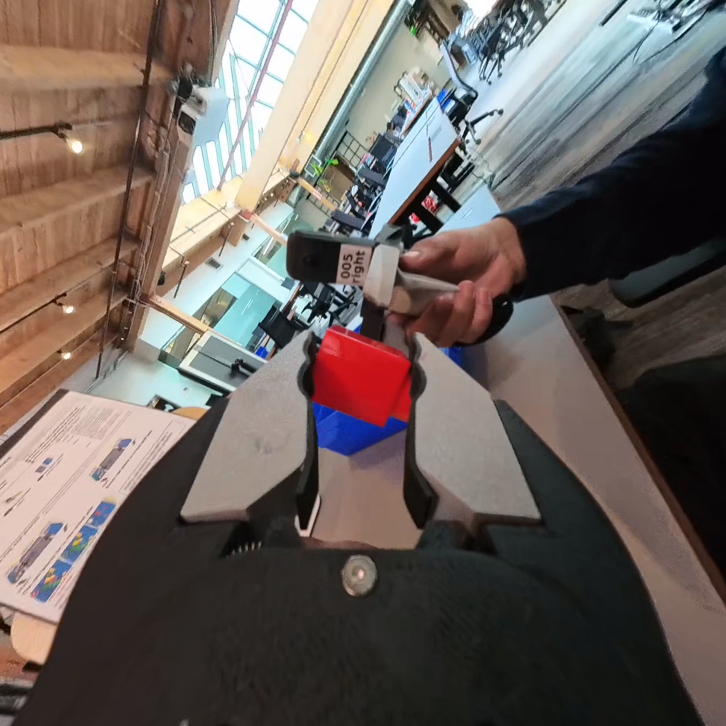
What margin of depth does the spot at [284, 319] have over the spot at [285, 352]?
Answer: 342cm
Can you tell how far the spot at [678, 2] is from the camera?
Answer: 185cm
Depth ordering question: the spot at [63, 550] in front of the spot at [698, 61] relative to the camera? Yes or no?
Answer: yes
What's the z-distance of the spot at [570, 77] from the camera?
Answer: 264cm
